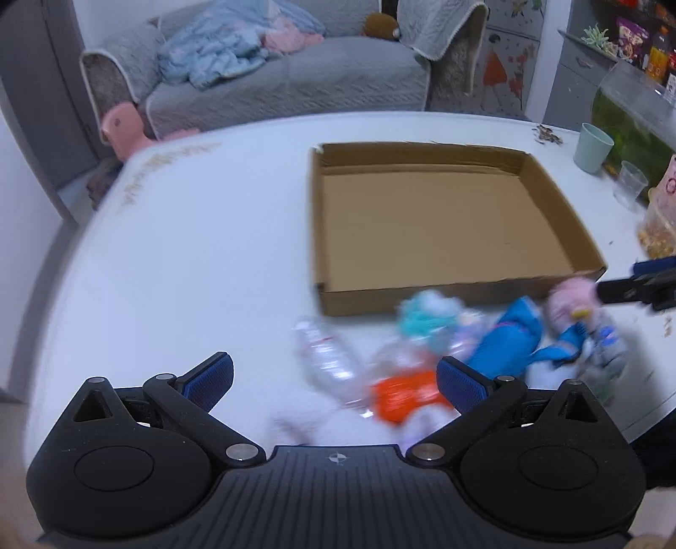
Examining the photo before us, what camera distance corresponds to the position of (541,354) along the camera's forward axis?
0.712 feet

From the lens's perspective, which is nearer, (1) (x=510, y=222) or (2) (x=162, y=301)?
(2) (x=162, y=301)

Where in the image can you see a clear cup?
(631,183)

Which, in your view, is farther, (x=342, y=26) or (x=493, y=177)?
(x=342, y=26)

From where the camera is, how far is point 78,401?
0.212 ft

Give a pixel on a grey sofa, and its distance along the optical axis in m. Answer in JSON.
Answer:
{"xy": [275, 71], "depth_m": 0.983}

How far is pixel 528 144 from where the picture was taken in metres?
0.486

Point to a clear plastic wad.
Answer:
(325, 359)

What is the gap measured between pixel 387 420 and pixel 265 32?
1.454 m

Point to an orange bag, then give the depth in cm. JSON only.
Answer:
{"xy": [405, 395], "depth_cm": 21.8}

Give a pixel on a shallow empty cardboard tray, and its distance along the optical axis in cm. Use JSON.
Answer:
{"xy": [444, 178], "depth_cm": 40.5}

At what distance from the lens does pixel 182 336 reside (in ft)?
0.942

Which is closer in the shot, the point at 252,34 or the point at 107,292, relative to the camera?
the point at 107,292

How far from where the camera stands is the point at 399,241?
341 mm

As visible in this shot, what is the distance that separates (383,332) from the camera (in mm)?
283

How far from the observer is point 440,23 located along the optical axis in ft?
2.685

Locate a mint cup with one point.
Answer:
(592, 145)

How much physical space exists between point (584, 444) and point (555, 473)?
1.4 centimetres

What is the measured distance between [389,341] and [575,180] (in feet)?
1.602

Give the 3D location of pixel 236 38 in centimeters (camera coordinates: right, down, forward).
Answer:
(-39.9, -98.8, 92.7)

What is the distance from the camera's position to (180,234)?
370mm

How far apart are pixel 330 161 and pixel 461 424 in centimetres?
38.9

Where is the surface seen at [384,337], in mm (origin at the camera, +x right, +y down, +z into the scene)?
(43, 48, 280)
